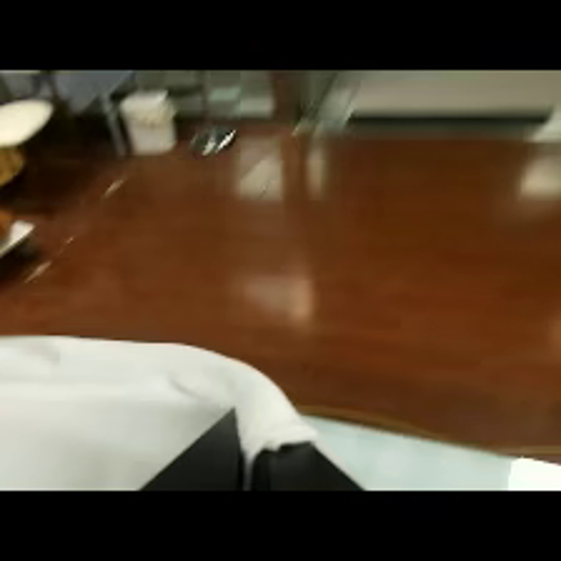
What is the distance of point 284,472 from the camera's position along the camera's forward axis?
0.471 ft

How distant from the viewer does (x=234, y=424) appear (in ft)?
0.579

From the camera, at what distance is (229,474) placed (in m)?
0.145

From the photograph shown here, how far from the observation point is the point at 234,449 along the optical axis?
15.7 centimetres
